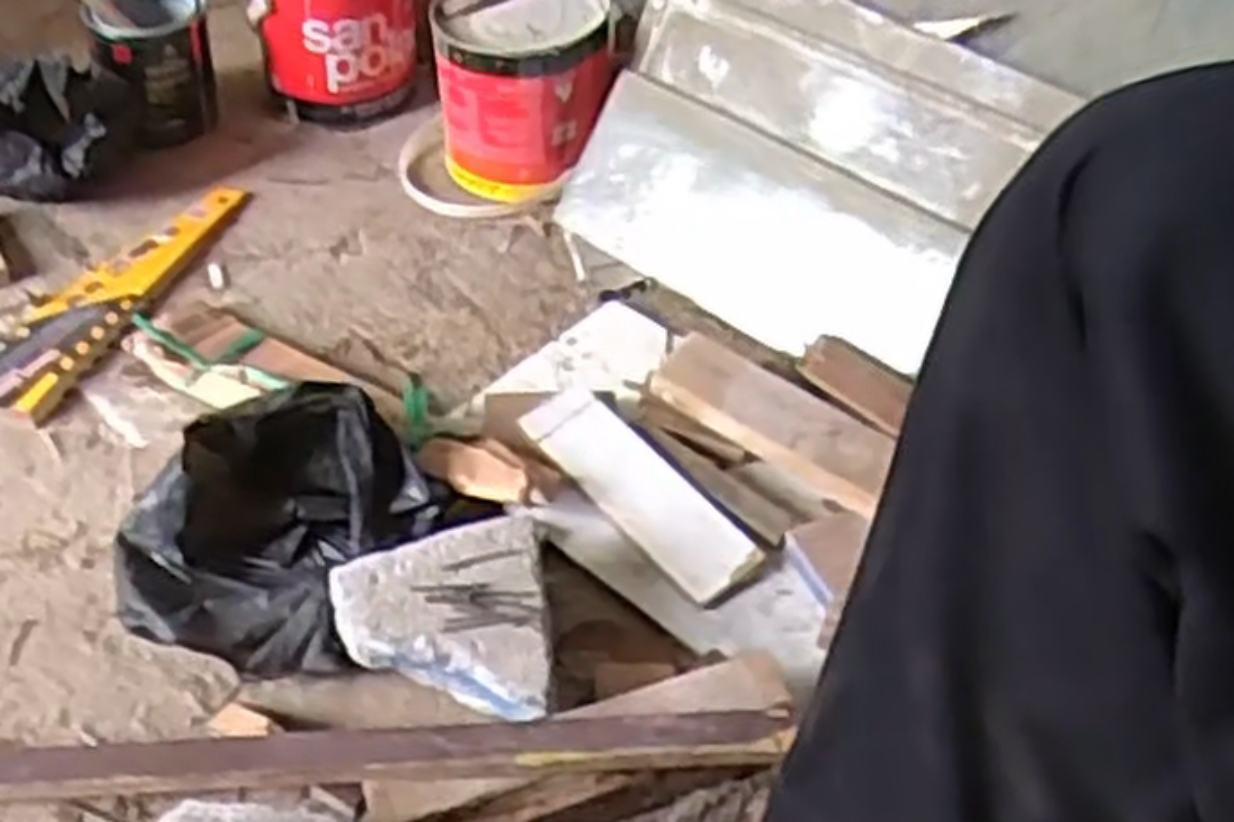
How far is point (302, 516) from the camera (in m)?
0.791
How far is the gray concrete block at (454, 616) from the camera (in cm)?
78.5
